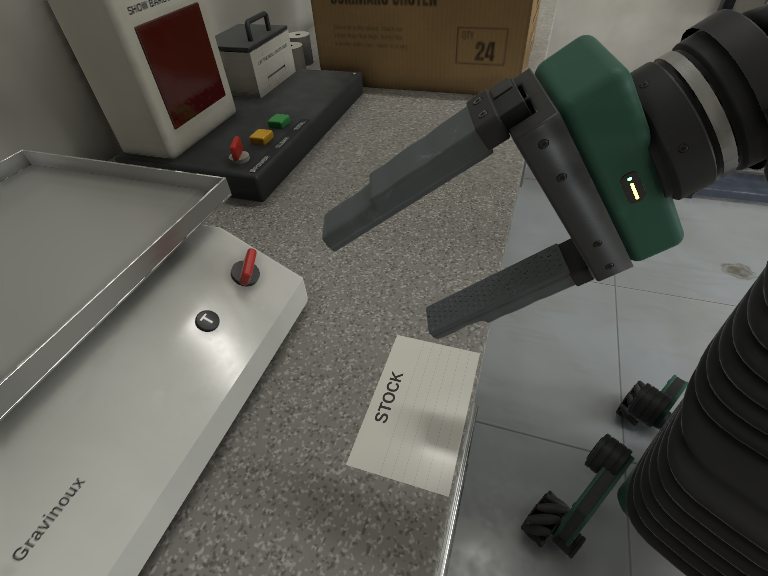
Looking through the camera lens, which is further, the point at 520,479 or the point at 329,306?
the point at 520,479

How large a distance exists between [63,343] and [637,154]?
0.33 meters

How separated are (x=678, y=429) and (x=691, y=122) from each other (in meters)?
0.68

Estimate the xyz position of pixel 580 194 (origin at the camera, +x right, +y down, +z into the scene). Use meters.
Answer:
(0.091, -0.043, 0.204)

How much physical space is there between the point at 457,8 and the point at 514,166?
1.012ft

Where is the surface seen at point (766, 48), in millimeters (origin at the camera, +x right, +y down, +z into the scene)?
(142, -89, 162)

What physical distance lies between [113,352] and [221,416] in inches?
3.38

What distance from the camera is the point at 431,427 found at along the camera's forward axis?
33.8 cm

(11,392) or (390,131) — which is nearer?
(11,392)

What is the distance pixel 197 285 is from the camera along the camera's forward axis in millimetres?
357

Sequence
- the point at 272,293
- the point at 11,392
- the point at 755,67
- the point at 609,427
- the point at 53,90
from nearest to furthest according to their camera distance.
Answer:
the point at 755,67 < the point at 11,392 < the point at 272,293 < the point at 53,90 < the point at 609,427

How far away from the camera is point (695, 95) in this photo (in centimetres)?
17.6

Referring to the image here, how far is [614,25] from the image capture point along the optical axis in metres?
2.23

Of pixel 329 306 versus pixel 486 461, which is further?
pixel 486 461

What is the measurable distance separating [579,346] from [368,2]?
123.2cm

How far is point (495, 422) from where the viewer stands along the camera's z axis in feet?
4.32

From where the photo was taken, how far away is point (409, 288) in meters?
0.45

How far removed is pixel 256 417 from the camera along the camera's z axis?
353mm

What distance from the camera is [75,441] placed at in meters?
0.27

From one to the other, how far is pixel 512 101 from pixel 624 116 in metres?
0.04

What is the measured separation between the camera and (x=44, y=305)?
0.30 meters

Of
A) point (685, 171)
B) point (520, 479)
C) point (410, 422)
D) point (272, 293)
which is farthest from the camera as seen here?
point (520, 479)

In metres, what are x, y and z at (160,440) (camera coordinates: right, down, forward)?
(-0.147, 0.100, 0.288)
